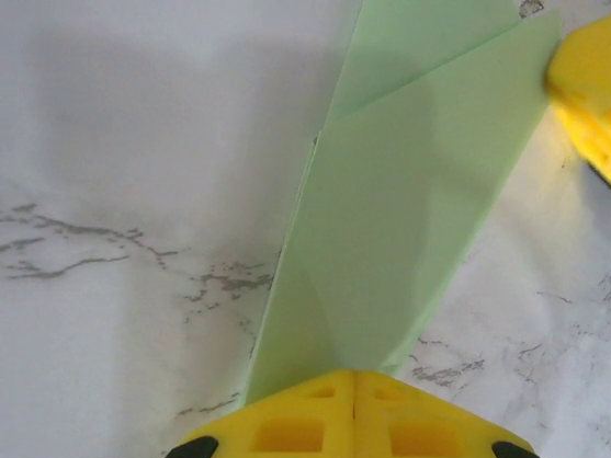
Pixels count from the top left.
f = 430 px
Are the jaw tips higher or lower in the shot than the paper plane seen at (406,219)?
lower
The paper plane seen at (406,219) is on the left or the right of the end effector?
right
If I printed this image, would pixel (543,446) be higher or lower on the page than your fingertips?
lower
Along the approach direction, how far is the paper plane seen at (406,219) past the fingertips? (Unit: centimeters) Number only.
2.5
